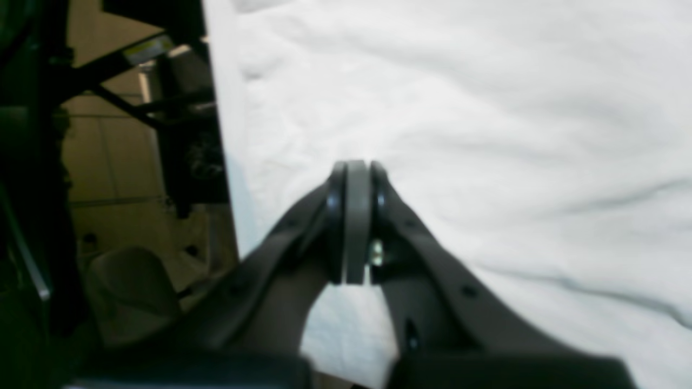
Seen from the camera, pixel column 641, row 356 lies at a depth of 14 centimetres.
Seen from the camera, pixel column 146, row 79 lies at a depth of 100 centimetres.
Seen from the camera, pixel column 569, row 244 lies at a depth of 15 centimetres.
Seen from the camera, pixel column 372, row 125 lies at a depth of 19 centimetres.
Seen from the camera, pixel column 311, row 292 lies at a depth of 9 centimetres.
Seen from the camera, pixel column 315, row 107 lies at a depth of 21 centimetres.
